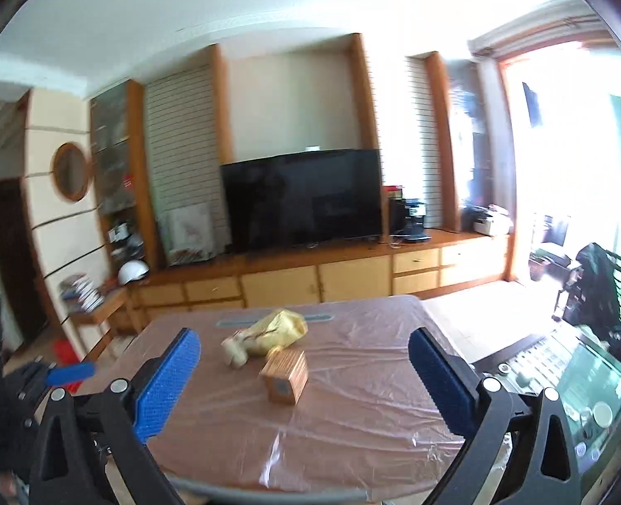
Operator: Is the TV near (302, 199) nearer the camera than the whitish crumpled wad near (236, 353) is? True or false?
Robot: false
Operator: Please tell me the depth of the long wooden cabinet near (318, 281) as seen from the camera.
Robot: roughly 1.87 m
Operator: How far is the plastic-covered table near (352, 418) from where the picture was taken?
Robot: roughly 0.29 m
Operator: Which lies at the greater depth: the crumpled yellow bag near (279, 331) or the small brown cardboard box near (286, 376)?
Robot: the crumpled yellow bag
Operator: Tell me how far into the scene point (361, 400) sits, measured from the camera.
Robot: roughly 0.31 m
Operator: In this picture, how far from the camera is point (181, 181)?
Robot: roughly 2.06 m
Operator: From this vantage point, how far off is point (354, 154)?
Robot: roughly 1.81 m
